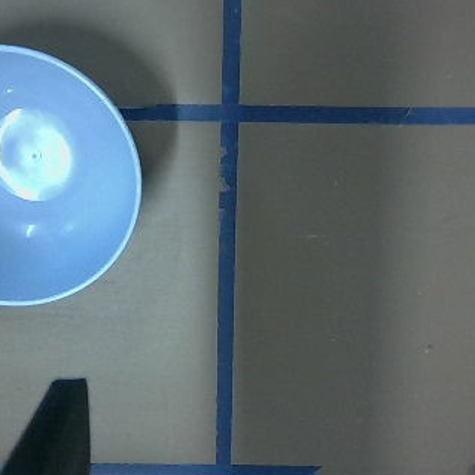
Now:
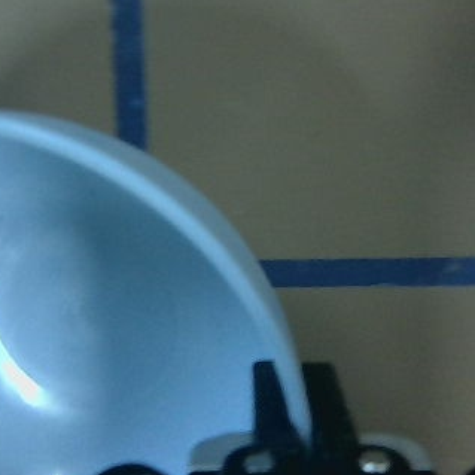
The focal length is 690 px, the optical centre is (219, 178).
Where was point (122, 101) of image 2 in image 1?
[230, 7]
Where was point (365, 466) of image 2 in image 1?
on the gripper
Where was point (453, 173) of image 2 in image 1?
[412, 57]
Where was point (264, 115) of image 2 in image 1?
[310, 19]
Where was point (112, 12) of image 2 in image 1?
out of view
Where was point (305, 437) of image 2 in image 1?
on the gripper
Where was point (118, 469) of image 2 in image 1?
on the gripper
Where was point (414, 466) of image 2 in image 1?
on the gripper
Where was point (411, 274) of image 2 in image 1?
[386, 117]
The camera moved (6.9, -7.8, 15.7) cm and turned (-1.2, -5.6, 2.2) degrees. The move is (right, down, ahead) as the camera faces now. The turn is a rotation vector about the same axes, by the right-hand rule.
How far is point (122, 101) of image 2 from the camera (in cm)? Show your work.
Match in image 1: (230, 7)
Lens distortion: small
Corrected for the turn = (230, 7) rotated by (1.2, 5.6, -2.2) degrees = (291, -11)
Parallax in x = 291 - 122 = 169 px
Pixels from centre = 291 - 219 = 72 px
Depth = (focal length × move right - pixels from centre × move ahead) / parallax = (690 × 6.9 - 72 × 15.7) / 169 = (4761 - 1130.4) / 169 = 3630.6 / 169 = 21.5 cm
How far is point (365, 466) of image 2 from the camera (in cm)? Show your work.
Match in image 1: it moves with the camera, so can't triangulate
Depth by eye ≈ 11.2 cm
